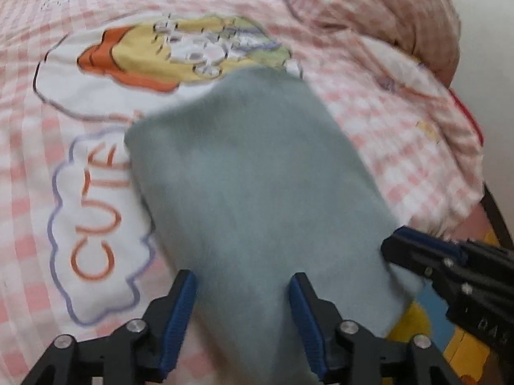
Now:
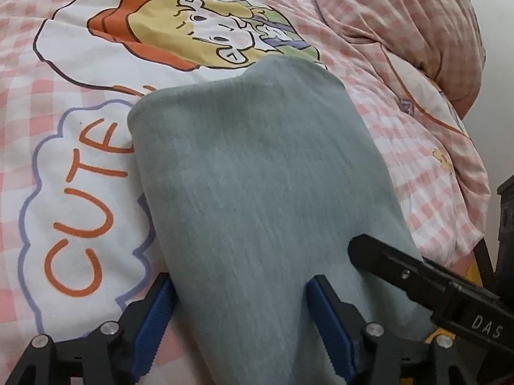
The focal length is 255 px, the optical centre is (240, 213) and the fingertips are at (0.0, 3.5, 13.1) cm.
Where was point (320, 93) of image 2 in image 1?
[283, 93]
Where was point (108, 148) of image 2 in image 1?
[112, 166]
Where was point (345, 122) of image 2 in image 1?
[309, 114]
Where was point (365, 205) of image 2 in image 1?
[338, 185]
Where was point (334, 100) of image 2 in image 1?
[296, 96]
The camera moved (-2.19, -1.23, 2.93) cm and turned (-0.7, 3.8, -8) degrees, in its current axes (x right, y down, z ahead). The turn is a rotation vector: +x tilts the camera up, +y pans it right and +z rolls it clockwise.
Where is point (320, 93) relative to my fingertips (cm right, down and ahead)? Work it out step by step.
Match in image 1: (283, 93)
Lens distortion: too large to triangulate
Estimated depth ~ 15.5 cm
Right of the camera ~ 5.5 cm
Down from the camera ~ -8.3 cm
From the fingertips = (right, down, depth) - fingertips = (5.5, -8.3, 15.5) - (0.0, 3.5, 13.1) = (5.5, -11.8, 2.4) cm
Is that point where the fingertips would close? no
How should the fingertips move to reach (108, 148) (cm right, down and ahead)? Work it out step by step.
Match in image 1: (112, 166)
Lens distortion: too large to triangulate
Estimated depth ~ 12.5 cm
Right of the camera ~ -7.4 cm
Down from the camera ~ -3.6 cm
From the fingertips = (right, down, depth) - fingertips = (-7.4, -3.6, 12.5) - (0.0, 3.5, 13.1) = (-7.4, -7.1, -0.6) cm
Is that point where the fingertips would close? no
